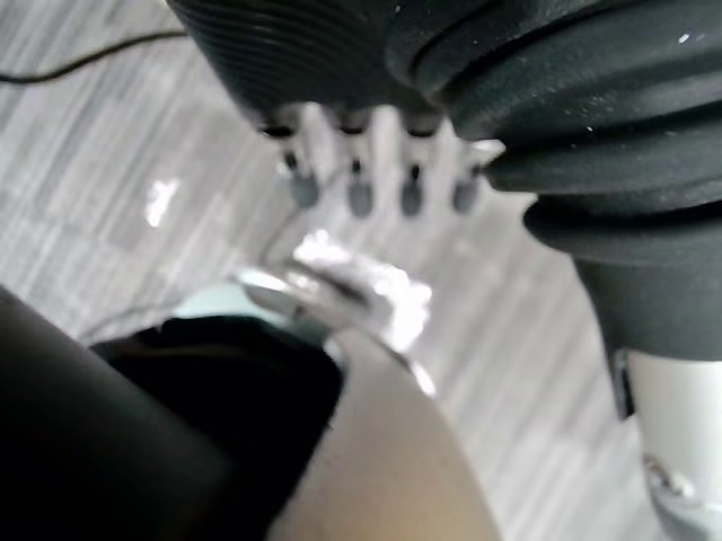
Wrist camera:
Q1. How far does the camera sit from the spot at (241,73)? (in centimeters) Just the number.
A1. 8.0

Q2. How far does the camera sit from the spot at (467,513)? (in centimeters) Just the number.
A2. 12.3

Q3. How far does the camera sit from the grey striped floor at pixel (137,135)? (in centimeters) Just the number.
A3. 53.3

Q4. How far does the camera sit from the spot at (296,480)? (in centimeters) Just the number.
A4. 7.6

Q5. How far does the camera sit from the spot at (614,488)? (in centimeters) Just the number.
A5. 72.9

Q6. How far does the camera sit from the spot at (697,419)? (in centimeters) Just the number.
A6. 7.9

